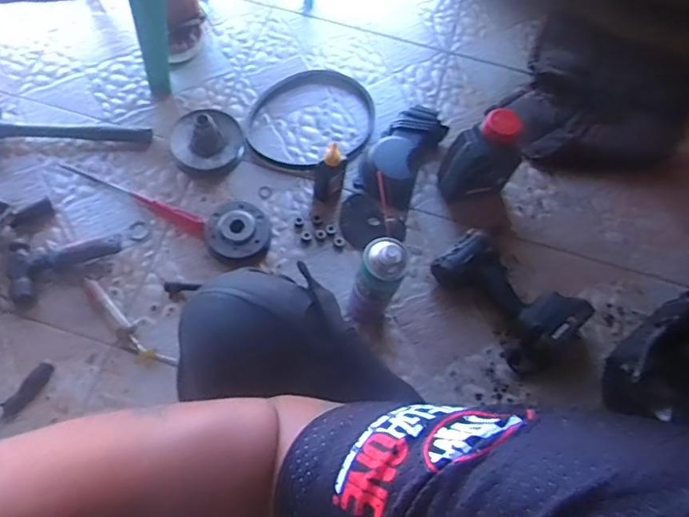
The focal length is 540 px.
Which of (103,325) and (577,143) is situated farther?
(577,143)

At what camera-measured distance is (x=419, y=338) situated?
91.6 cm

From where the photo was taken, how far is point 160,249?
36.72 inches

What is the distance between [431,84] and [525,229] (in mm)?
384

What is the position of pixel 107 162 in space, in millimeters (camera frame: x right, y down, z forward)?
(-448, -181, 1000)

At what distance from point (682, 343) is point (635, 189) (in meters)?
0.313

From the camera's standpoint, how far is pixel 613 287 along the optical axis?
3.226 feet

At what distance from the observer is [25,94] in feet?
3.421

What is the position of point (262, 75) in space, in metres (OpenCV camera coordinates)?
(-0.171, -0.382, 1.122)

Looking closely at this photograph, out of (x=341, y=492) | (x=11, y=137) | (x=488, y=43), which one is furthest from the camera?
(x=488, y=43)

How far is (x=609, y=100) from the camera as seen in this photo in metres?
1.100

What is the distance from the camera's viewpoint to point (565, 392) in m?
0.893

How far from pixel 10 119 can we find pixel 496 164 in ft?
2.992

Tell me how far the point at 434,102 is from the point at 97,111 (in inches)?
26.95

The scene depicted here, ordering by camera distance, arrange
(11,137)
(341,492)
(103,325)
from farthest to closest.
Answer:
(11,137)
(103,325)
(341,492)

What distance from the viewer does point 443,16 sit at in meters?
1.260

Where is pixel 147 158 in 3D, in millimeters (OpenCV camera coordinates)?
(-376, -191, 1014)

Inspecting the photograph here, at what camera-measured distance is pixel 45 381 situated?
2.680 feet

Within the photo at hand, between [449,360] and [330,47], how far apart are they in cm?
71.7

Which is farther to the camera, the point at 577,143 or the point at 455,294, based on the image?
the point at 577,143

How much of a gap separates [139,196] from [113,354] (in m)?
0.291

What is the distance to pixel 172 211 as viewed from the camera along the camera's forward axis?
0.948 metres
